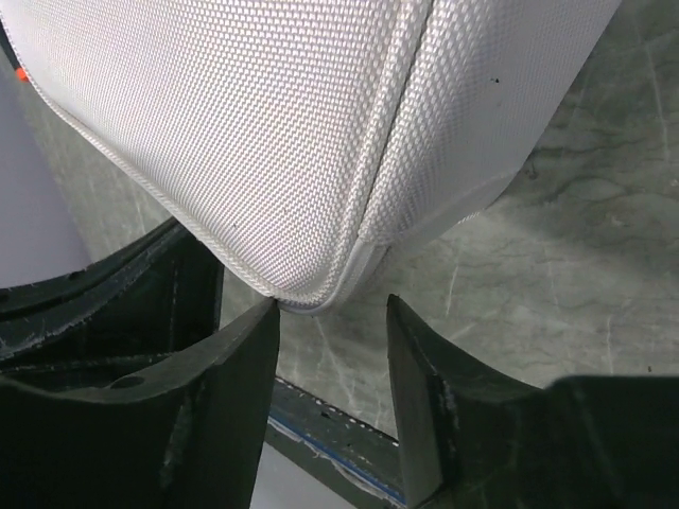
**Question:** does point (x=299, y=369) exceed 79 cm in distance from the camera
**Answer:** No.

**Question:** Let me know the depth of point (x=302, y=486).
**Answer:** Point (x=302, y=486) lies at roughly 44.8 cm from the camera.

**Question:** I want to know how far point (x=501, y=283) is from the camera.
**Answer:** The distance between the lens and point (x=501, y=283) is 18.4 cm.

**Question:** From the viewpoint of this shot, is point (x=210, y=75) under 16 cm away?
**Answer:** Yes.

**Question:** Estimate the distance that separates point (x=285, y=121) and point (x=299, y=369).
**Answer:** In the real scene, point (x=285, y=121) and point (x=299, y=369) are separated by 29.0 cm, point to point.

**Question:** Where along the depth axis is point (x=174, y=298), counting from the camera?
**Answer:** From the lens, point (x=174, y=298) is about 21.2 cm away.

